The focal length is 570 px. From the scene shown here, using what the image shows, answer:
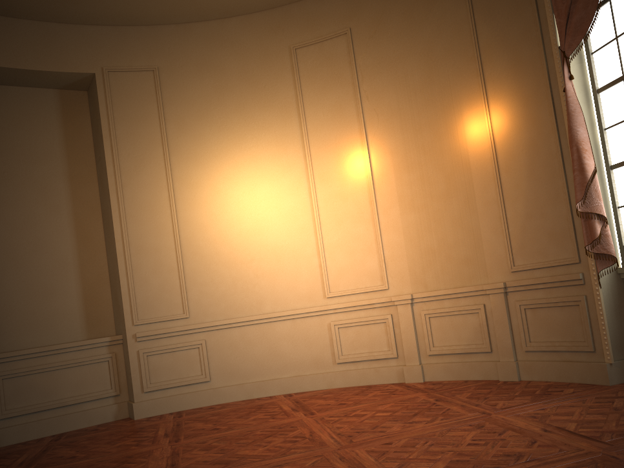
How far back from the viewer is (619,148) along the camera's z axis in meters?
4.33

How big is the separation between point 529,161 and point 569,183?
1.46ft

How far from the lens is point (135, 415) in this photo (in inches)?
235

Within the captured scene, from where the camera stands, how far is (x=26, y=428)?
571 centimetres

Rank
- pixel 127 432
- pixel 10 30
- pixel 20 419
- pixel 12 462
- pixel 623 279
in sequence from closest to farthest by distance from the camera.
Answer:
pixel 623 279, pixel 12 462, pixel 127 432, pixel 20 419, pixel 10 30

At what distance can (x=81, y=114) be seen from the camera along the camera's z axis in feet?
22.3

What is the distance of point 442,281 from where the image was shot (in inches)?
219

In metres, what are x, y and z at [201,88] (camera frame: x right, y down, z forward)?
(-1.23, -1.63, 6.59)

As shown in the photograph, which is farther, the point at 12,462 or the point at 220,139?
the point at 220,139

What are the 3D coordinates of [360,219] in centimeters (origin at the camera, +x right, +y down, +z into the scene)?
(52, -16, 607)

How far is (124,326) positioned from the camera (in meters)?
6.14

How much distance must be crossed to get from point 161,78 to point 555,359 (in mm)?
5016

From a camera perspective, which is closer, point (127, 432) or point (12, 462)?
point (12, 462)

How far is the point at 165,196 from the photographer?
6402 mm

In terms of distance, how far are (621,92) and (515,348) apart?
90.4 inches

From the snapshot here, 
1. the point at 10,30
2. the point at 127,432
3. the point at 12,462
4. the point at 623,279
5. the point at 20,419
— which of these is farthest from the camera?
the point at 10,30

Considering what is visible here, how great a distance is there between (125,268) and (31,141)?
1.77 metres

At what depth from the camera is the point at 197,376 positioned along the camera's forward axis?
6193 millimetres

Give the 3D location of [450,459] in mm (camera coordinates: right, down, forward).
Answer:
(770, 1254, 3103)

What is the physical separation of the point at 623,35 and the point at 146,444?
16.1 ft

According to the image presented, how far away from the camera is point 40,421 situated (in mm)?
5782

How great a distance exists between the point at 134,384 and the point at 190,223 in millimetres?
1810

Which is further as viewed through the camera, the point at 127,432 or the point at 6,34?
the point at 6,34
